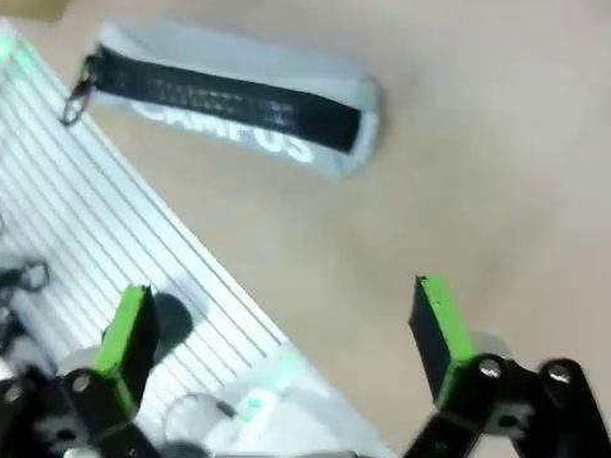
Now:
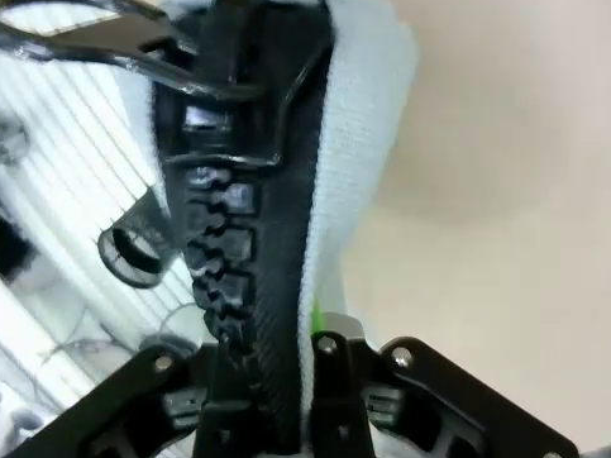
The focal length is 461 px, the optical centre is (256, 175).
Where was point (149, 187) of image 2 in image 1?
hidden
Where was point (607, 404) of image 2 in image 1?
hidden
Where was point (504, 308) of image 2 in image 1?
hidden
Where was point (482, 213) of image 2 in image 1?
[364, 244]
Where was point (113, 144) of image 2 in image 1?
[115, 268]
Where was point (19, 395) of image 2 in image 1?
out of view
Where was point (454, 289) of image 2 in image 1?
[367, 316]
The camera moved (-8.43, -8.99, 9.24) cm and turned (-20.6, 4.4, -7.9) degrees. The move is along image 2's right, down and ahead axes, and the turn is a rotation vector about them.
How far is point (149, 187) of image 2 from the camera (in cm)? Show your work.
Match in image 1: hidden, so can't triangulate
Depth: about 53.4 cm
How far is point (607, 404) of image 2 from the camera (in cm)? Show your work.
Match in image 1: hidden, so can't triangulate
Depth: about 29.8 cm
